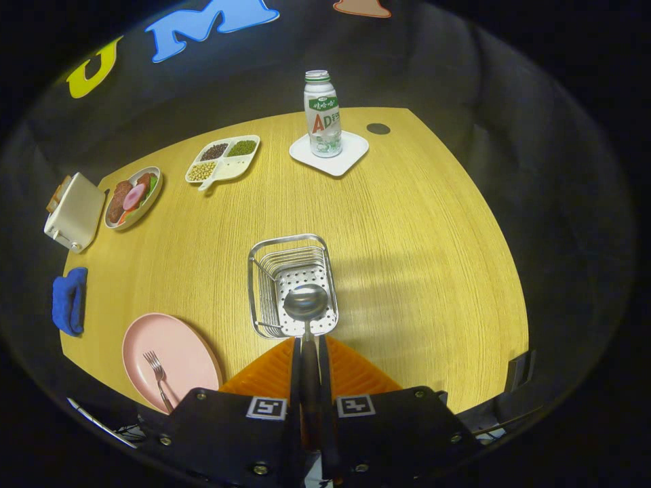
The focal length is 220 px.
- distance camera the wooden table seen at (413, 271)
[A] 424 millimetres [B] 623 millimetres [C] 288 millimetres
- C
- Measure how far the wooden table seen at (413, 271) and the drink bottle seen at (322, 115) are from each other.
[A] 333 millimetres [B] 155 millimetres
- A
- In this photo, does the white coaster seen at (346, 158) lie less than 730 millimetres from the point the shot was taken from?
[A] Yes [B] No
- A
- Range to the pink plate seen at (183, 342)?
[A] 234 millimetres [B] 380 millimetres
- A
- How far away does the drink bottle seen at (322, 115) sit from the point where this was shot?
[A] 325 millimetres [B] 664 millimetres [C] 465 millimetres [D] 227 millimetres
- A
- Looking at this photo, what's the depth of the metal fork seen at (159, 376)?
[A] 526 millimetres [B] 124 millimetres [C] 325 millimetres [D] 201 millimetres
- D
- Can you tell if the surface at (137, 288) is more than 700 millimetres away from the camera?
[A] No [B] Yes
- A
- Where along the depth axis is the surface at (355, 168), counting from the camera?
[A] 114 millimetres [B] 214 millimetres [C] 60 millimetres [D] 402 millimetres
- D
